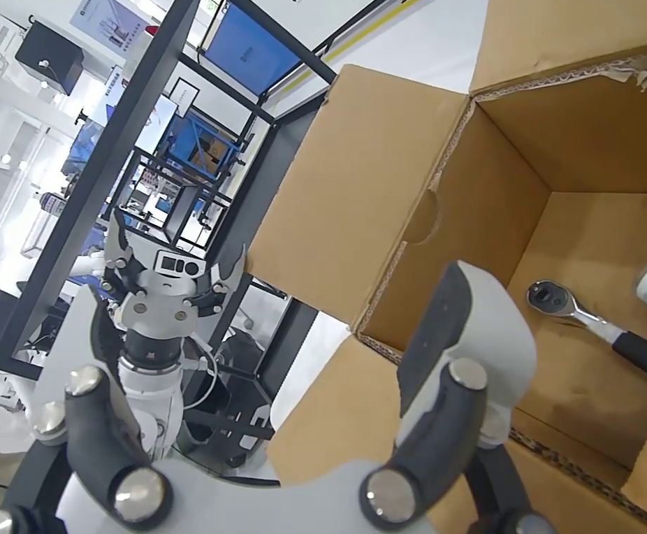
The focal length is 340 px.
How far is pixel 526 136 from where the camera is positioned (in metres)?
0.304

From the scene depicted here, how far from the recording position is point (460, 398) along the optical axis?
71 mm

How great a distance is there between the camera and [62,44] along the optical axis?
252.5 cm

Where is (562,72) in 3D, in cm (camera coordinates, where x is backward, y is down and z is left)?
(-23.4, -13.2, -16.5)

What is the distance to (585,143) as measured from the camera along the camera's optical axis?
0.924 feet

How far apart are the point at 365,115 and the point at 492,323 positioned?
0.266 m

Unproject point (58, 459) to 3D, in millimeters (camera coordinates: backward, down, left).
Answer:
(-69, 43, 58)

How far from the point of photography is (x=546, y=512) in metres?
0.154

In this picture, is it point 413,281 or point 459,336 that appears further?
point 413,281

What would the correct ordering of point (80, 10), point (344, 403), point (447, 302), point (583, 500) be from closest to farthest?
point (447, 302) < point (583, 500) < point (344, 403) < point (80, 10)

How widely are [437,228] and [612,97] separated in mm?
148

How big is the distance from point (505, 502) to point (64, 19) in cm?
404.5

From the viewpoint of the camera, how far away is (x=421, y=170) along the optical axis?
0.968 feet

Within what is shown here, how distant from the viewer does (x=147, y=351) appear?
0.317 metres

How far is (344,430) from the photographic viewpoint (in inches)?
9.54

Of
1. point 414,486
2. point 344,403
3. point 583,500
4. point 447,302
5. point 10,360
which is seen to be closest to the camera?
point 414,486

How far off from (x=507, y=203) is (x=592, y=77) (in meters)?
0.128

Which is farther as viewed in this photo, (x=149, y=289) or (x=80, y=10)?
(x=80, y=10)

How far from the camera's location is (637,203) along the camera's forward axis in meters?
0.304

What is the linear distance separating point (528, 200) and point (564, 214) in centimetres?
3.6

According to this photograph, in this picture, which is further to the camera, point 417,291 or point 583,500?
point 417,291

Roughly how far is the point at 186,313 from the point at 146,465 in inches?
10.79

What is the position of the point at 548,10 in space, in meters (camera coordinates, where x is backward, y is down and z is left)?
(-0.240, -0.185, -0.165)
